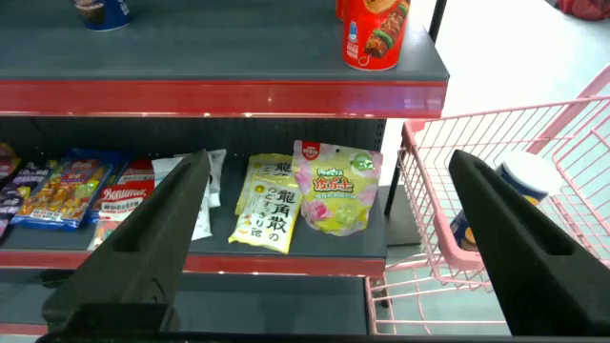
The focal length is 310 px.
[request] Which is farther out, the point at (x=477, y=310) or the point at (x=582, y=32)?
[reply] The point at (x=582, y=32).
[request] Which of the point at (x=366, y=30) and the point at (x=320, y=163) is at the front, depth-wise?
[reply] The point at (x=366, y=30).
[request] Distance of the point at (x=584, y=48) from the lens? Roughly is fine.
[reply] 92 in.
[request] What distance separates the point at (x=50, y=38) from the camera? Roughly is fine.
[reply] 17 in.
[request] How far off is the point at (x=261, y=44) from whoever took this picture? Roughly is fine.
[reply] 16 in.
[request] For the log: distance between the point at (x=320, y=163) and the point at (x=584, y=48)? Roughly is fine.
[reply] 113 in.
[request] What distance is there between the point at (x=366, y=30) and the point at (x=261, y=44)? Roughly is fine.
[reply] 6 in.
